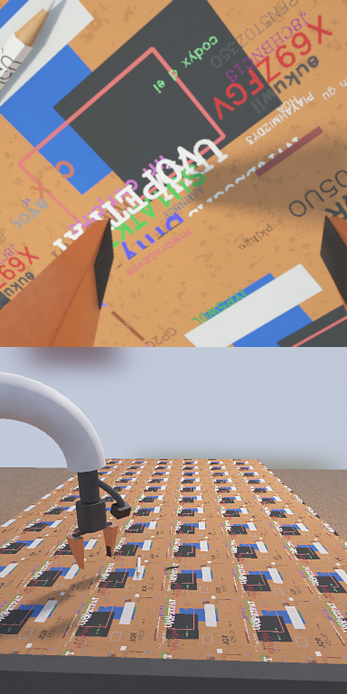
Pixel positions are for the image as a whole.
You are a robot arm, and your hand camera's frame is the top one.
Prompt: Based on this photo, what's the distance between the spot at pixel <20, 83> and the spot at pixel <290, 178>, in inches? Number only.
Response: 4.7

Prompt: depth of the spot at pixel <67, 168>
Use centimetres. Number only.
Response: 18.7

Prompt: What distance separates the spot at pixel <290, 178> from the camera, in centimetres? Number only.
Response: 18.6

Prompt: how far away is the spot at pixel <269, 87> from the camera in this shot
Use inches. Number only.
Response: 6.7

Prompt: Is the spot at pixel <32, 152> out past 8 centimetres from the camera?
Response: yep

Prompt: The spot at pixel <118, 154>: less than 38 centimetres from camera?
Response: yep

